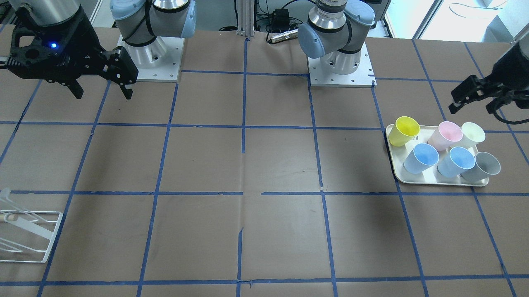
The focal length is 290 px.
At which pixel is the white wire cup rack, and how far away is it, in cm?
(46, 222), 77.9 cm
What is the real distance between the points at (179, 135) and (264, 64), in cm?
43.7
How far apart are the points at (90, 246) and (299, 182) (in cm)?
60.1
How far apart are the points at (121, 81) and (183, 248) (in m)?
0.470
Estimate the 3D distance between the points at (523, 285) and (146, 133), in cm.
116.0
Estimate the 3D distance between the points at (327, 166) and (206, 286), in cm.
49.2
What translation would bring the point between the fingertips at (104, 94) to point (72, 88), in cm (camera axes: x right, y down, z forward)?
-4.1, -0.5, -2.9
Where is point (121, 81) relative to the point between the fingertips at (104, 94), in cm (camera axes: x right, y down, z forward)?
5.4, -1.4, -4.6
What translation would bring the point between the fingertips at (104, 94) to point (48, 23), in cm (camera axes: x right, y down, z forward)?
1.8, -6.1, -16.5
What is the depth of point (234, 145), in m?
0.938
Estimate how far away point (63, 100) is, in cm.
98.9
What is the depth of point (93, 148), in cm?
90.4
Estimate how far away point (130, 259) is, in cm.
74.9
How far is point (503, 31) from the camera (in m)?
2.429
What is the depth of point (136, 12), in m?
0.895
